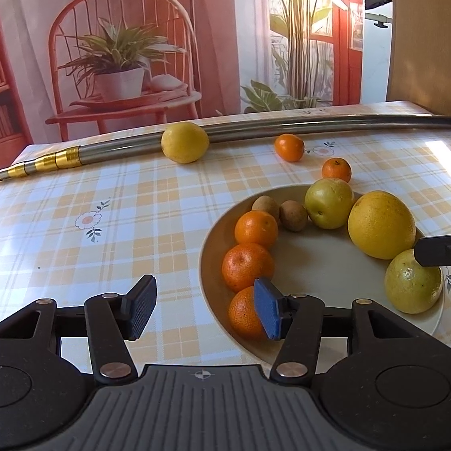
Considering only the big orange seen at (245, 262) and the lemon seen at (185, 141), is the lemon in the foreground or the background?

The background

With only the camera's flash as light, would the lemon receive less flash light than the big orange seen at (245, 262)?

Yes

